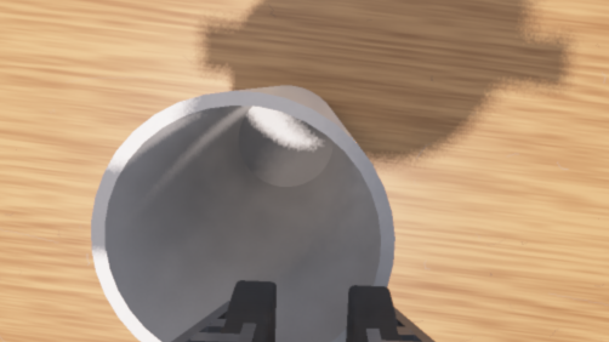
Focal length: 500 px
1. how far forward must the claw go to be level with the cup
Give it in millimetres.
69mm
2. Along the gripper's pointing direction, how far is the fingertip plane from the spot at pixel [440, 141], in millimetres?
109mm
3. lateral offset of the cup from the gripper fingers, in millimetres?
25mm to the left
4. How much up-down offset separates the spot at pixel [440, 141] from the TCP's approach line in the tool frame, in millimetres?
14mm up
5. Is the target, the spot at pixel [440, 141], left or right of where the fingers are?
right
